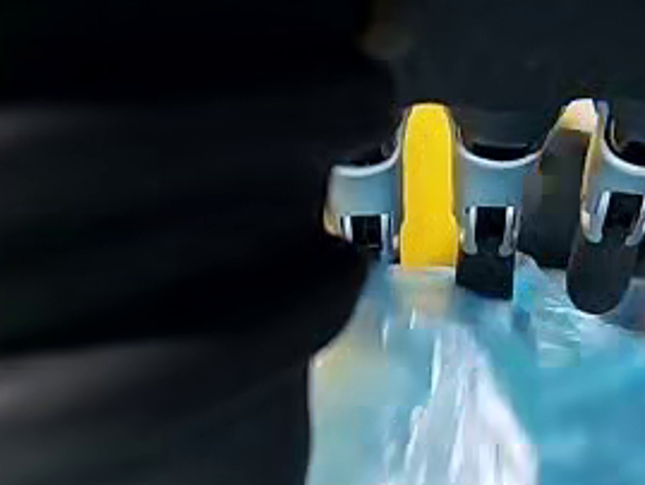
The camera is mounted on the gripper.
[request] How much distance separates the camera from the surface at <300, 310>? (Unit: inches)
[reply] 2.3 in
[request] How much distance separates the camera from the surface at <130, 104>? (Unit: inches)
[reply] 1.9 in
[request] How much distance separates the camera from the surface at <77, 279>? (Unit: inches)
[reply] 2.0 in
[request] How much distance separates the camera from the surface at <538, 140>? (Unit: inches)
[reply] 5.4 in
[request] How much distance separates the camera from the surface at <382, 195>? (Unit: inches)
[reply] 5.8 in
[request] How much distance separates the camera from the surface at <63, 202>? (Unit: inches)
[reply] 1.9 in
